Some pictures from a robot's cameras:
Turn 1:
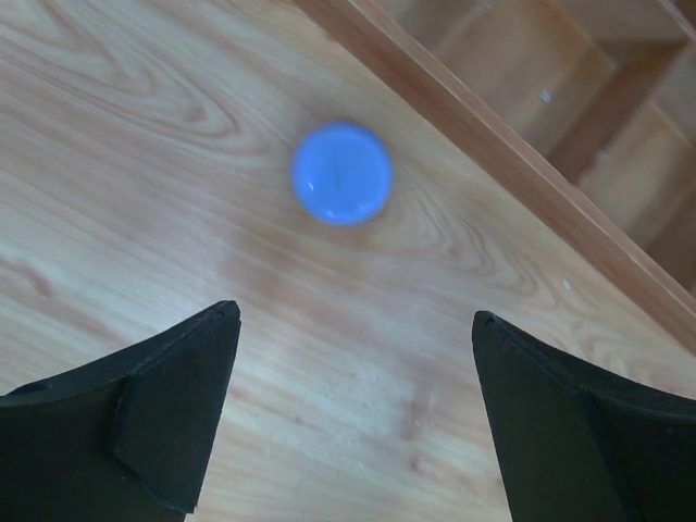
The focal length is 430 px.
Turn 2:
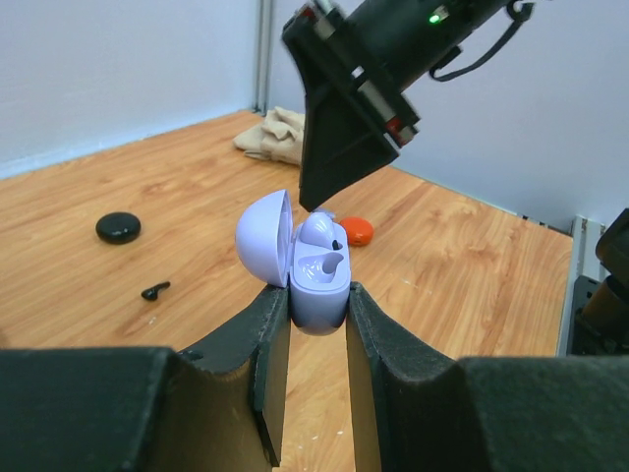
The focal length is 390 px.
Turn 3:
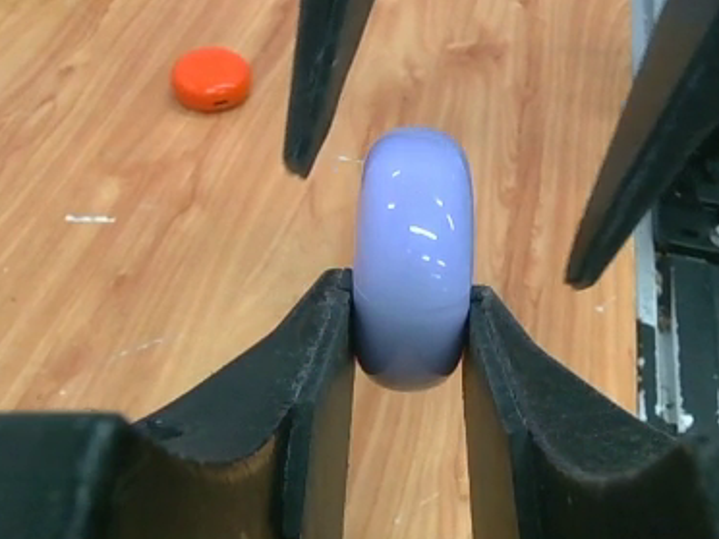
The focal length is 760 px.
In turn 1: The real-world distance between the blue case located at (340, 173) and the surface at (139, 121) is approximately 3.9 inches.
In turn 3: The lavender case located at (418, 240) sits 4.9 inches from the camera.
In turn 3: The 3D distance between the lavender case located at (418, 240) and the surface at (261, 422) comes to 2.1 inches.
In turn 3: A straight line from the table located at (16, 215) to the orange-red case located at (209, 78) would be 5.4 inches long.
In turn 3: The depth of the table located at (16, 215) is 16.3 inches.
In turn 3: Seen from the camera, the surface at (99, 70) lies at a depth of 19.4 inches.
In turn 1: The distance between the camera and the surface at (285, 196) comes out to 8.6 inches.
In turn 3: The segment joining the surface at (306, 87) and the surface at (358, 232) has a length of 1.4 inches.
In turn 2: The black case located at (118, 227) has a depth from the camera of 17.8 inches.
